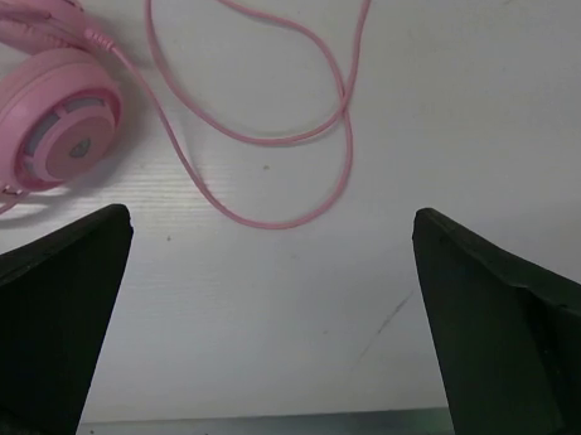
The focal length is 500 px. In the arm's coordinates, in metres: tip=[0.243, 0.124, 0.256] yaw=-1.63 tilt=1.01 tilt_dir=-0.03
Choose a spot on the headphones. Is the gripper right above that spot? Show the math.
Headphones: pixel (48, 120)
Where the gripper would land: (296, 222)
Offset right in the image ≈ -0.155 m
Offset up in the image ≈ 0.064 m
Image right, in the arm's axes = (cos(yaw), sin(yaw)) = (cos(-1.63), sin(-1.63)) = (-0.059, -0.998)
Image up, in the arm's axes = (-sin(yaw), cos(yaw)) = (0.998, -0.059)
Move = offset right × image right + offset up × image up = -0.155 × (-0.059, -0.998) + 0.064 × (0.998, -0.059) = (0.073, 0.151) m
New position = tip + move = (0.243, 0.124) + (0.073, 0.151) = (0.316, 0.275) m
Length of the move = √(0.073² + 0.151²) = 0.168 m
Lined up (within 0.02 m)? 0.168 ≥ 0.02, so no
